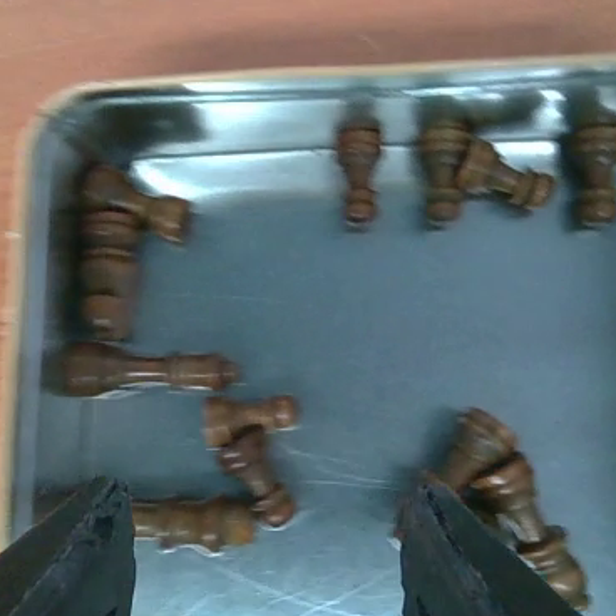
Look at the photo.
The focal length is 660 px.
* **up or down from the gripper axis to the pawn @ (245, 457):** down
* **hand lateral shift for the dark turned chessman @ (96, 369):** left: 5.2cm
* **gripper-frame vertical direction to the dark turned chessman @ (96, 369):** down
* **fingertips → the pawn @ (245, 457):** 9.0cm
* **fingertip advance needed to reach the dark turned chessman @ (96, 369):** 8.8cm
